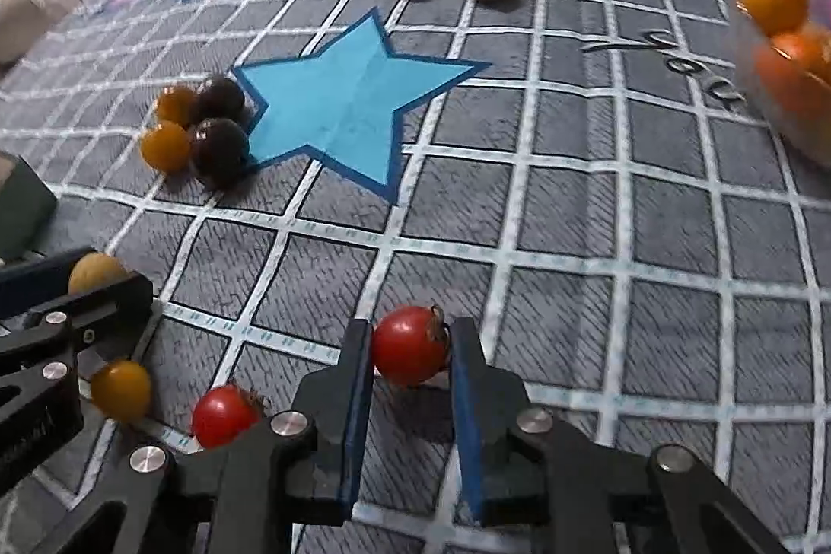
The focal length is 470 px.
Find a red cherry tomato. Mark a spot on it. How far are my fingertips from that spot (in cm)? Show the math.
Where the fingertips would meet: at (411, 346), depth ≈ 12.9 cm
Red cherry tomato: at (410, 348), depth ≈ 10.5 cm
Forward = object depth − fingertip depth = 10.5 − 12.9 = -2.4 cm
Right of the fingertips ≈ -0.1 cm
Down from the fingertips ≈ -0.6 cm
Distance = √(forward² + right² + down²) = √((-2.4)² + (-0.1)² + (-0.6)²) = 2.5 cm
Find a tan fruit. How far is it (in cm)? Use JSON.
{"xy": [94, 272], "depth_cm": 13.9}
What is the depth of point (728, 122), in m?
0.166
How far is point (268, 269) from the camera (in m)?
0.158
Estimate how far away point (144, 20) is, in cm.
31.4
